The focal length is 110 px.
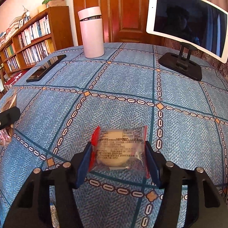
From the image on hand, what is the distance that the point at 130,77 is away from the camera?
0.21 m

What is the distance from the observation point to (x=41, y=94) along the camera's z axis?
20.2 centimetres

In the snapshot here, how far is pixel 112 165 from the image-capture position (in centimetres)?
9.6

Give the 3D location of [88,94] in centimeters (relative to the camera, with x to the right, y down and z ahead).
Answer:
(-4.6, -3.4, 18.6)

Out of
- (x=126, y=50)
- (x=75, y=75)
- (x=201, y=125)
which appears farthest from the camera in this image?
(x=126, y=50)

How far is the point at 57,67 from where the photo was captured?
28.2 centimetres

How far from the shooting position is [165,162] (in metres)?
0.07

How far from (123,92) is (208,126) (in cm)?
16.3

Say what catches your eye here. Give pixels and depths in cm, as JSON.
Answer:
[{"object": "red-edged pastry pack", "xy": [120, 149], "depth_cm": 10.3}]

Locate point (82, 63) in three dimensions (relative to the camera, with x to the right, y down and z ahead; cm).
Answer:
(-9.0, -14.2, 27.2)

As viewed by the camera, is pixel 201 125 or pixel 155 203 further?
pixel 201 125

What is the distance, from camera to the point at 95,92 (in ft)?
0.62

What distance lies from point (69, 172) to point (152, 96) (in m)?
0.16

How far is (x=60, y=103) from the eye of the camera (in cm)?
17.7

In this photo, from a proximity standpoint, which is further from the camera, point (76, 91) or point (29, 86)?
point (29, 86)

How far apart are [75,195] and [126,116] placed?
123mm

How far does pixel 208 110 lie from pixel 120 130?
7.00 inches

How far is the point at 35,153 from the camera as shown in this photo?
11.8 centimetres
